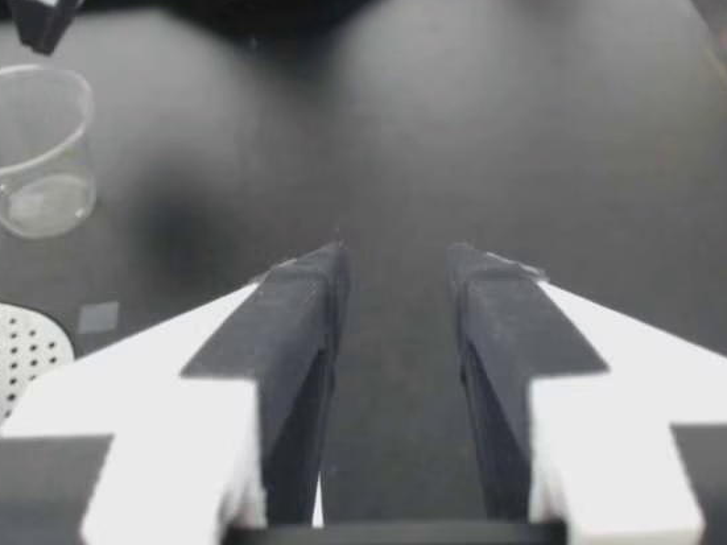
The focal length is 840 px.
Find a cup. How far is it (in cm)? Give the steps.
Position in the image: (25, 115)
Endpoints: (27, 65), (27, 236)
Span in the image = 236 - 65 = 171 px
Actual span: about 10.0 cm
Distance = focal length * actual span / span in the image = 840 * 10.0 / 171 = 49.1 cm
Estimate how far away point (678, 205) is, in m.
0.497
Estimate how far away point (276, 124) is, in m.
0.546
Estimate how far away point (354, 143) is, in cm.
53.5
